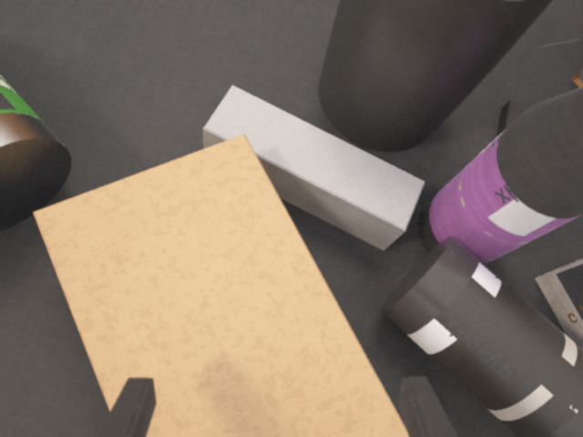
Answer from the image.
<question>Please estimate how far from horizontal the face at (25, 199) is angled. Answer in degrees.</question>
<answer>90 deg</answer>
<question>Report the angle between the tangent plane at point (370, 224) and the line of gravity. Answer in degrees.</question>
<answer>0 deg</answer>
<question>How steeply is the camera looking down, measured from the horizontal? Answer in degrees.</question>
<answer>67 deg</answer>
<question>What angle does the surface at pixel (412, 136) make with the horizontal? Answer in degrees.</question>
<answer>87 deg</answer>
